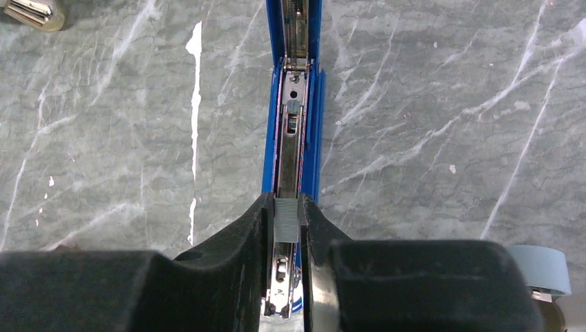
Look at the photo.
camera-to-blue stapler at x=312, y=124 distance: 17 cm
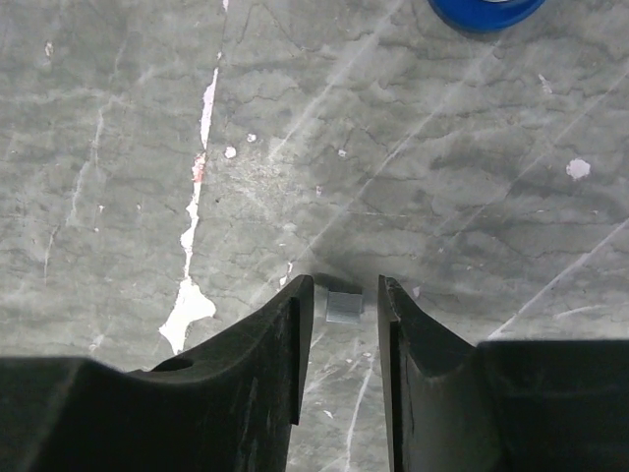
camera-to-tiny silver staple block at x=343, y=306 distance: 16 cm
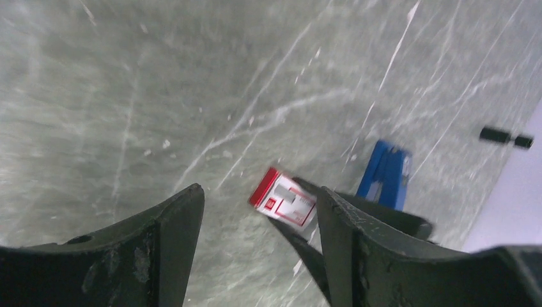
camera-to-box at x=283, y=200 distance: 25 cm
